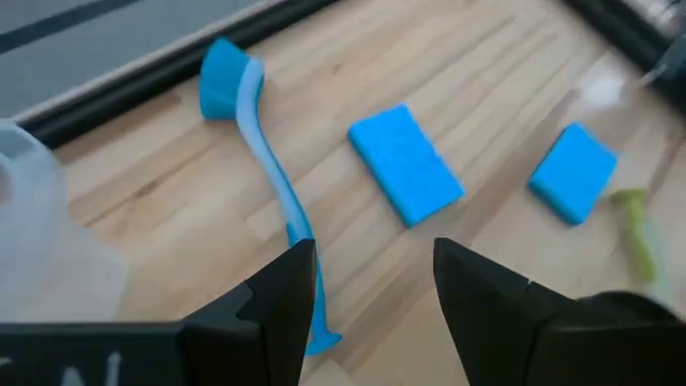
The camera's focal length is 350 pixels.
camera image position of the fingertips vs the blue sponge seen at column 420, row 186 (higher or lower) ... Lower.
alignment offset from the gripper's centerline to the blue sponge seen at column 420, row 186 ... 5.5 cm to the right; 4.0 cm down.
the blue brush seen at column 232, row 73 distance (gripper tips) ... 23.4 cm.
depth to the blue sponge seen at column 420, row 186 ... 30.4 cm.
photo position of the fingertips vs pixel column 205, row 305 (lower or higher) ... Higher.
